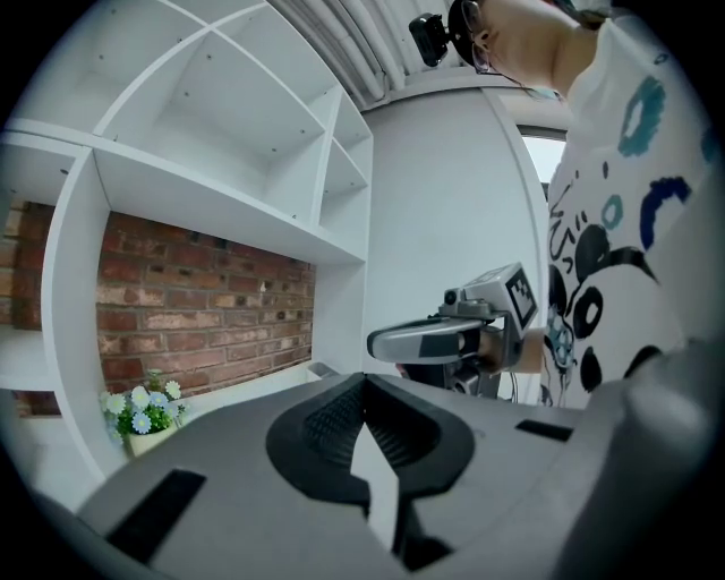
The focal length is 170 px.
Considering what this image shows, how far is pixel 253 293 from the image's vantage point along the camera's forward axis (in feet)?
1.77

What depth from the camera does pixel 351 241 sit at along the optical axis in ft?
2.15

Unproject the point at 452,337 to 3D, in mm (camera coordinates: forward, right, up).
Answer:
(138, 78, -43)

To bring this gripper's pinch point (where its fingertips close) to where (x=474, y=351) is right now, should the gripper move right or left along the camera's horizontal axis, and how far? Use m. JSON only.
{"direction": "right", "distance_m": 0.103}

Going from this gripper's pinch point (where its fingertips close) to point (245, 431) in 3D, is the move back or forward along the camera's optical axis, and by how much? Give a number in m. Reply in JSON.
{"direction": "back", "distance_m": 0.073}

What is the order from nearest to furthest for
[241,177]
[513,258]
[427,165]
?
1. [241,177]
2. [513,258]
3. [427,165]

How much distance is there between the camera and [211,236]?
396mm

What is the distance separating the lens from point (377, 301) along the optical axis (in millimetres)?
976

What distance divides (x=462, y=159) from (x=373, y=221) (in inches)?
26.95

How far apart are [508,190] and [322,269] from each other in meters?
1.05

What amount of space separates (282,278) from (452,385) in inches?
26.20

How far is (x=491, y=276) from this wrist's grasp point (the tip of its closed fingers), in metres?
0.16

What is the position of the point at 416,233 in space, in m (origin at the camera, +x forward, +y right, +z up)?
(0.903, 0.292, 0.305)

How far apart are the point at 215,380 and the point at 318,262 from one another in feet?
1.85

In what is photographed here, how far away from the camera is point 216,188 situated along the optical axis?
180 millimetres

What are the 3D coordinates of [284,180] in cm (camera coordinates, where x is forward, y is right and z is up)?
(43.0, -23.3, 32.0)

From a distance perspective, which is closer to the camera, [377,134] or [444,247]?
[444,247]

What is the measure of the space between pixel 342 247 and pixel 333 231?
248 mm

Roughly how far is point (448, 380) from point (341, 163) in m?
0.67

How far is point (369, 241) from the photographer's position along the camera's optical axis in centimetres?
102.7

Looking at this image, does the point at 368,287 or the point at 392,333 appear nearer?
the point at 392,333

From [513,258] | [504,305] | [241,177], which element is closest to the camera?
[504,305]

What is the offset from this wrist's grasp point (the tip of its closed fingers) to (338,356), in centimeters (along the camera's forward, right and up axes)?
(55.3, -11.2, -22.2)

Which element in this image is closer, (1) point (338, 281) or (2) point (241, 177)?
(2) point (241, 177)

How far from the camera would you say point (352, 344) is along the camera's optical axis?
2.096ft

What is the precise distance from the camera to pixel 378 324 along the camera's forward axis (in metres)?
0.96

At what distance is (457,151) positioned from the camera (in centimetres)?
81.3
